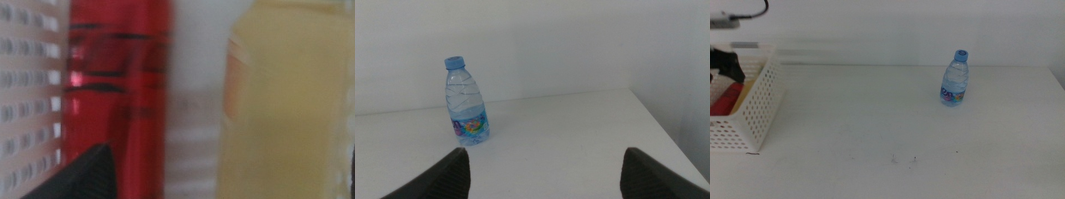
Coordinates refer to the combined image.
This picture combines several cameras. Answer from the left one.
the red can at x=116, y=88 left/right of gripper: left
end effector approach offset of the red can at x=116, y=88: 84 mm
